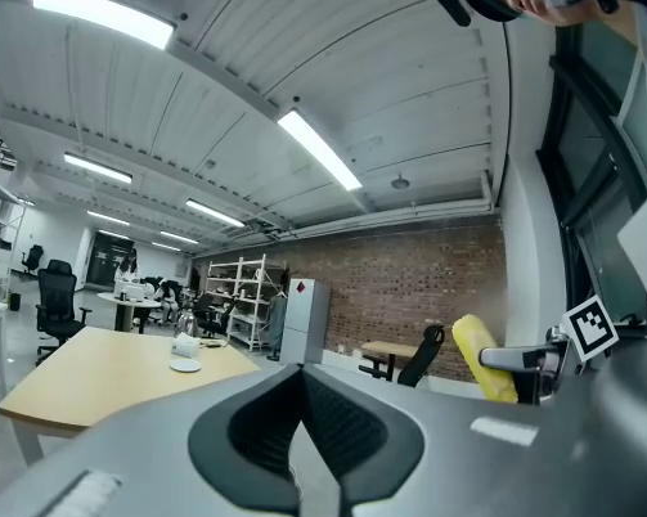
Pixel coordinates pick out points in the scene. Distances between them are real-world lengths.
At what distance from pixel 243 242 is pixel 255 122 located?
3829 mm

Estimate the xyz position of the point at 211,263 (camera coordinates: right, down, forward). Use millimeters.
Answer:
(-3124, 97, 4867)

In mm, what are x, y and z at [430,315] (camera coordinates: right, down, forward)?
(1476, 760, 2463)

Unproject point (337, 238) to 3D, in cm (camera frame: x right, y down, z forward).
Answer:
(27.1, -38.0, 368.2)

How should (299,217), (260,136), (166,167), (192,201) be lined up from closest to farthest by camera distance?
(260,136)
(166,167)
(192,201)
(299,217)

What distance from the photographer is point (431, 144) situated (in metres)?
1.844

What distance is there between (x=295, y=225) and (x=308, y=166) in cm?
207.1

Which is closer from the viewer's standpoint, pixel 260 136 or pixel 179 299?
pixel 260 136

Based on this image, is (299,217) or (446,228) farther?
(299,217)

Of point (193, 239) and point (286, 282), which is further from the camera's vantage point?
point (193, 239)

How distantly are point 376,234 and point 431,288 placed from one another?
1.231 m

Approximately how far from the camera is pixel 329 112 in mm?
1627

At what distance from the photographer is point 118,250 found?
377.8cm

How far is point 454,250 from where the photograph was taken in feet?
8.230

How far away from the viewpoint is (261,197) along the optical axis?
3.298 meters

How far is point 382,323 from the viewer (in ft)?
9.196

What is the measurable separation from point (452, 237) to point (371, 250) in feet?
4.093

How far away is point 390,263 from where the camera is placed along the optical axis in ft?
9.791

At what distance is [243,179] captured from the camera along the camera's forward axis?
109.27 inches

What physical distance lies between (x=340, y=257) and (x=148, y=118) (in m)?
3.495

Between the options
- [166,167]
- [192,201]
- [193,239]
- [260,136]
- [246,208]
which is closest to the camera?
[260,136]

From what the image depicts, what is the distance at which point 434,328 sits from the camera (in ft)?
5.087

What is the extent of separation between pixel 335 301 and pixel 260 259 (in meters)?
2.489
